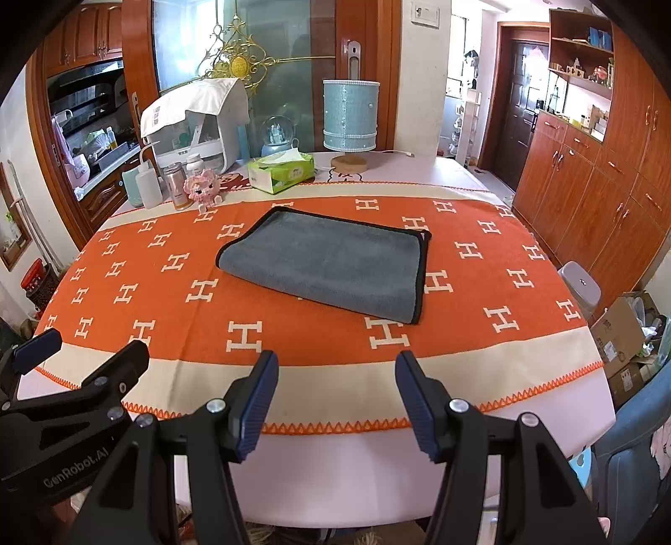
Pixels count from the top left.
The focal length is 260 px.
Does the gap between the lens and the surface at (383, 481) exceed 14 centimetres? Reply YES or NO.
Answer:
YES
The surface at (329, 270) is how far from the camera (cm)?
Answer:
~35.8 centimetres
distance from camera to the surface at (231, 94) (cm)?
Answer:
~51.8 centimetres
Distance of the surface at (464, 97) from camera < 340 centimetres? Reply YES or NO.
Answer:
YES
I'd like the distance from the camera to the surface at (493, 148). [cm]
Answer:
~246.5 centimetres
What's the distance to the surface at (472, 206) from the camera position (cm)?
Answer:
~51.6 centimetres
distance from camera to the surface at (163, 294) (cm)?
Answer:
~34.3 centimetres
